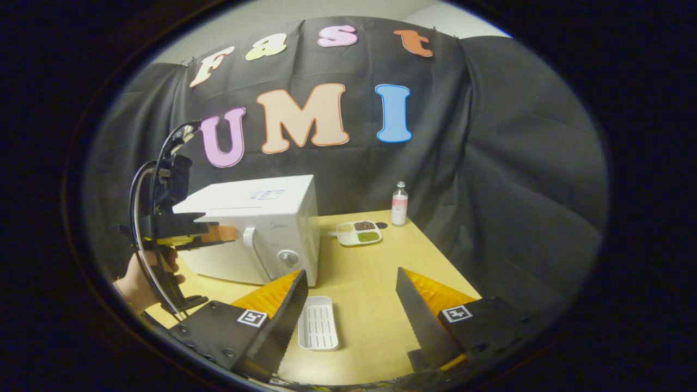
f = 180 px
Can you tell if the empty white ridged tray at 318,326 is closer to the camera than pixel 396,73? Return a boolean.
true
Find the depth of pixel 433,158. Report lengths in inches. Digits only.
27.0
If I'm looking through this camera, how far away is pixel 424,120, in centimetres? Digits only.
61.4
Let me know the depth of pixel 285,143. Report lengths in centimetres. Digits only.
60.2
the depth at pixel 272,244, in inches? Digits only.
12.4
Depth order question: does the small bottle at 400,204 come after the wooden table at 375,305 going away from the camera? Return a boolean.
true
